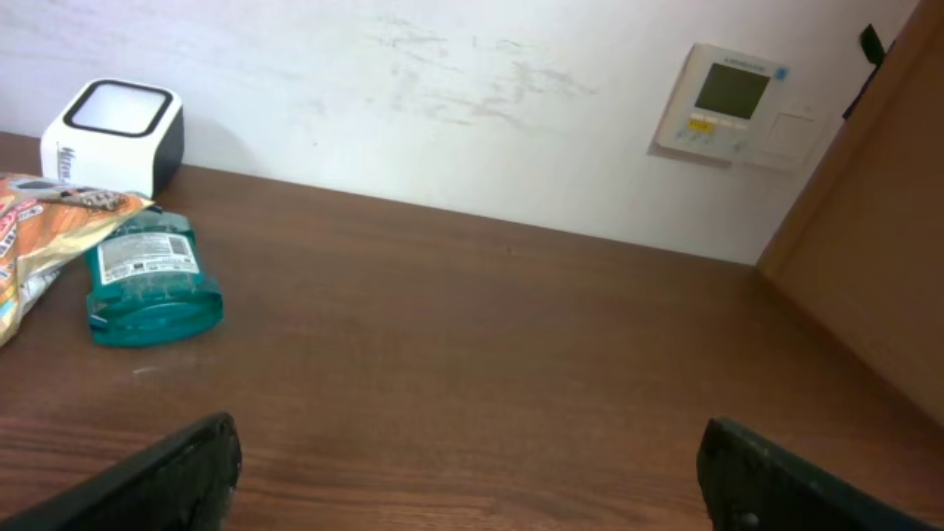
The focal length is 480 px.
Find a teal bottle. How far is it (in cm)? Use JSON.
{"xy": [152, 276], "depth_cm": 32.4}
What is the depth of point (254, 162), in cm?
58.8
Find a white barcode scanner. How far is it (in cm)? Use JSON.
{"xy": [112, 134], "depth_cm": 43.9}
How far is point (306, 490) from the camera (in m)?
0.26
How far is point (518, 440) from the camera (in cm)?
32.3
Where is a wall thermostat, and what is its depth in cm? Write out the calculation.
Location: (726, 101)
Edges: (730, 161), (754, 56)
Size in the image = √((754 - 730)² + (161 - 56)²) = 108 px
Real size ≈ 13.1 cm
Depth = focal length · real size / size in the image = 480 · 13.1 / 108 = 58.2 cm
